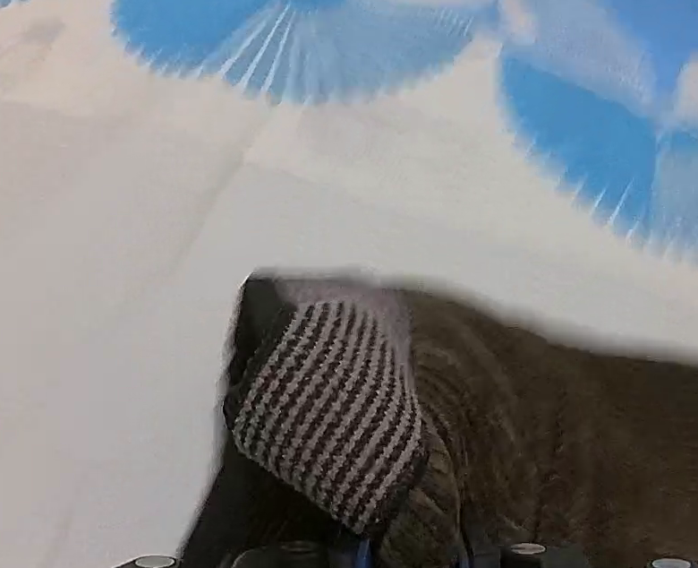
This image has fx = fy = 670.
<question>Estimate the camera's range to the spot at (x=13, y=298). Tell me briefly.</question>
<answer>It's about 29.4 cm away.</answer>
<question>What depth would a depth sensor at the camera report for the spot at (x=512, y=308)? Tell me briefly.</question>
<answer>It's about 33.2 cm away.</answer>
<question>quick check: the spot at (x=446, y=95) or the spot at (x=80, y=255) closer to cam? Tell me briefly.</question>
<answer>That's the spot at (x=80, y=255).</answer>
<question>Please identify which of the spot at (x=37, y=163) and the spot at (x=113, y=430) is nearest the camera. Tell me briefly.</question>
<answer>Closer: the spot at (x=113, y=430)</answer>
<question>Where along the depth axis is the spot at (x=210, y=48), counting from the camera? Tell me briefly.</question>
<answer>It's about 41.8 cm away.</answer>
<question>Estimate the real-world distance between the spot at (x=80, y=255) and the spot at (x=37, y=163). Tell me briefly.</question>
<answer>Around 7.5 cm, point to point.</answer>
